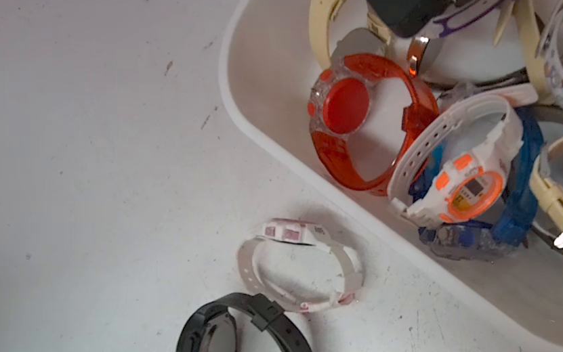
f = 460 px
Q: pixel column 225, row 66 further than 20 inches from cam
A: no
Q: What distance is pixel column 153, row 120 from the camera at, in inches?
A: 14.4 inches
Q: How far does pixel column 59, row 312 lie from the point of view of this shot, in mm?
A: 355 millimetres
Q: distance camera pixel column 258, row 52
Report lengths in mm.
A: 279 millimetres
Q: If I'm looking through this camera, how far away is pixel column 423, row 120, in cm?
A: 22.0 centimetres
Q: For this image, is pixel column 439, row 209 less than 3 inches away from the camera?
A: no
